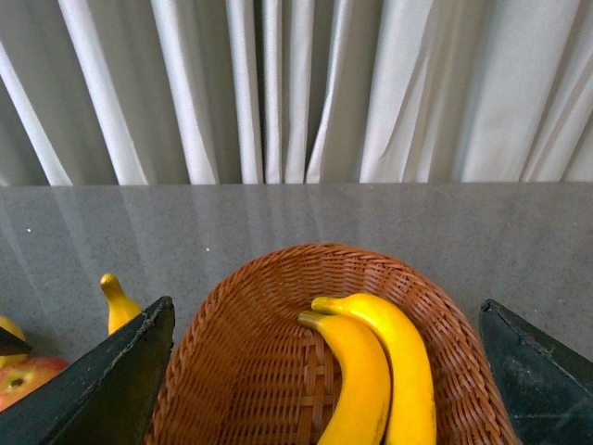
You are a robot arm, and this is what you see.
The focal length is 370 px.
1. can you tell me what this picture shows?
a round brown wicker basket with two bananas in it sits on a grey surface between dark gripper fingers, with more fruit off to the left and a pale curtain behind.
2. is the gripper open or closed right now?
it's open
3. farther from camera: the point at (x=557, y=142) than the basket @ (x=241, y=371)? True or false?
True
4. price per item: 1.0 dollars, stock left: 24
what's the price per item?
the price per item is 1.0 dollars.
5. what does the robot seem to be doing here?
it seems to be sorting fruit.
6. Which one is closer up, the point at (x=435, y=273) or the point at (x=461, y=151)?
point at (x=435, y=273)
